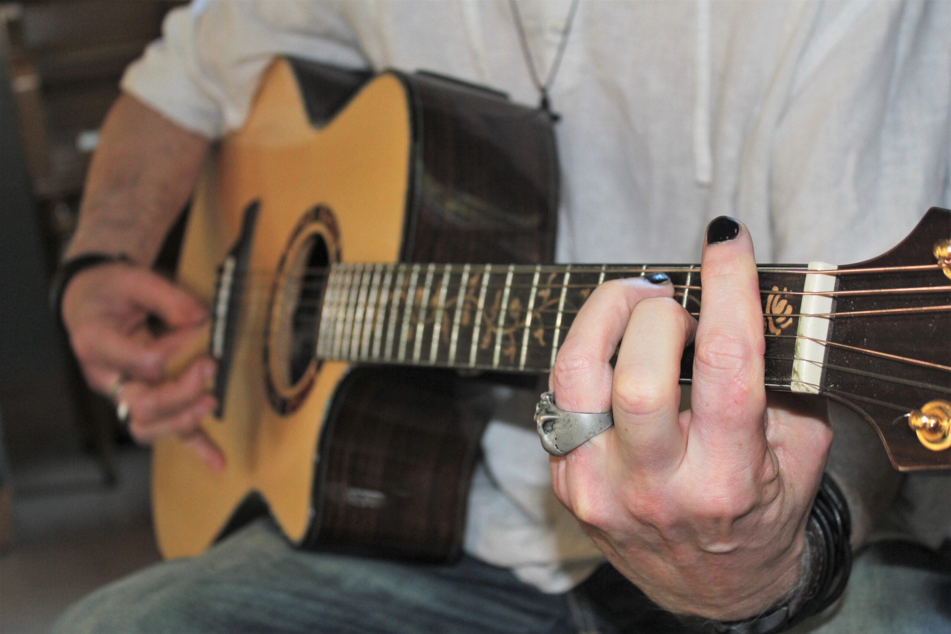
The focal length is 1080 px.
Which lies at the greater depth: the silver ring located at (567,426) or the black cord bracelet located at (72,273)? -> black cord bracelet
Tell me the distance from the viewpoint to the fret wire located at (532,315). Answer in centimeters. Digits only. -> 47.2
Which has more distance from the camera: the guitar neck or the spot at (545,524)? -> spot at (545,524)
What distance separates the spot at (101,257) from the camera in centimeters? Digits only. -> 79.4
Estimate the distance from the camera to the spot at (778,161). Answer in centimeters. Digits only. -> 51.3
Checking: how far is the spot at (693,62) from my camera right now in centimeters? Digits only. -> 54.4
